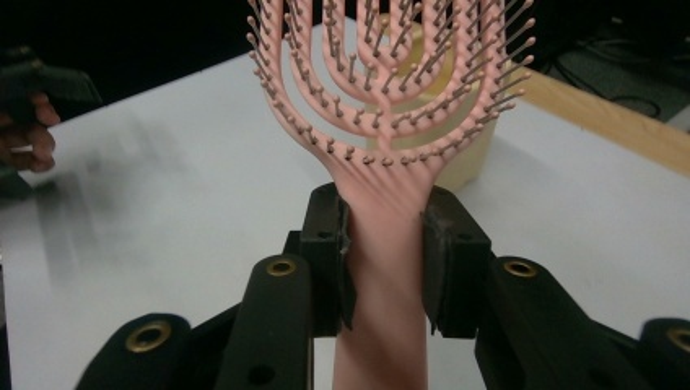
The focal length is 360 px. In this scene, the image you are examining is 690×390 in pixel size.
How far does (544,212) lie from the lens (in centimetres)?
29.1

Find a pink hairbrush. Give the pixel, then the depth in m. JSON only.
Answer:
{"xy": [389, 98], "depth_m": 0.085}

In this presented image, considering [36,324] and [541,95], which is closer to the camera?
[36,324]

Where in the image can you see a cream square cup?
(464, 153)

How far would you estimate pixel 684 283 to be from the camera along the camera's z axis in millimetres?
242

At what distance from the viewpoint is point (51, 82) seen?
276 millimetres

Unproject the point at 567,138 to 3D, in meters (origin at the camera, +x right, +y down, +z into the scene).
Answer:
(0.220, -0.055, 0.347)

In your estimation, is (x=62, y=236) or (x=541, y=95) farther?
(x=541, y=95)

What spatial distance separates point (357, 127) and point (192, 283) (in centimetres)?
23.2

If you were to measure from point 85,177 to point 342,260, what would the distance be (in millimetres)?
386

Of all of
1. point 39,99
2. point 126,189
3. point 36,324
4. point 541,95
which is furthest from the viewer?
point 541,95

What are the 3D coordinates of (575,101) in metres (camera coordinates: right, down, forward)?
(0.274, -0.110, 0.416)

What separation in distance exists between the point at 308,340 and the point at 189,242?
0.272 metres

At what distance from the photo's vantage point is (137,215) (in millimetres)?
319

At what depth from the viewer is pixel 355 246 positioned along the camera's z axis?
0.092m

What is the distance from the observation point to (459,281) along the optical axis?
0.244 ft

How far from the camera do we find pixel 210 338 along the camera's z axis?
63 mm

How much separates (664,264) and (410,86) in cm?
28.4

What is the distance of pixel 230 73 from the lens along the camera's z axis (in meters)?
0.476
